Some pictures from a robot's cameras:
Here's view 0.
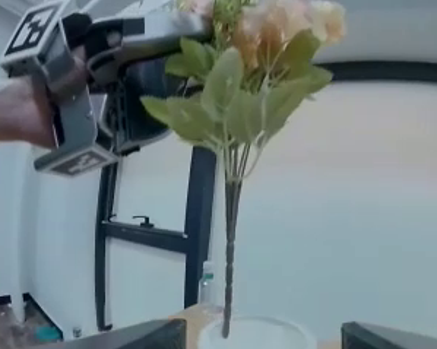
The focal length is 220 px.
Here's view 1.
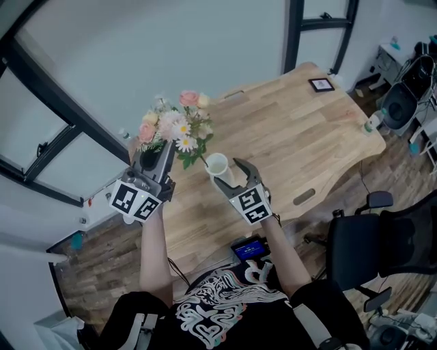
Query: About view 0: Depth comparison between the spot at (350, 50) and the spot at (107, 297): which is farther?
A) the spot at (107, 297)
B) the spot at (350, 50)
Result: A
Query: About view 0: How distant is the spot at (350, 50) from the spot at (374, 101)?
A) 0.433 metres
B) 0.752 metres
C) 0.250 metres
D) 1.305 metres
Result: C
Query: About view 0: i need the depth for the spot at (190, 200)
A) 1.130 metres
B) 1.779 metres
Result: A
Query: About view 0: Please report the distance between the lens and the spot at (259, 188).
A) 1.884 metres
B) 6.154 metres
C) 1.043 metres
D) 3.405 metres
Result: C
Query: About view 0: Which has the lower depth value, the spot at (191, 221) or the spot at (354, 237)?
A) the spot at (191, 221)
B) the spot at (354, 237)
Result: B
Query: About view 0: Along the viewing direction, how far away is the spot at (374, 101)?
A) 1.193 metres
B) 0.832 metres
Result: B
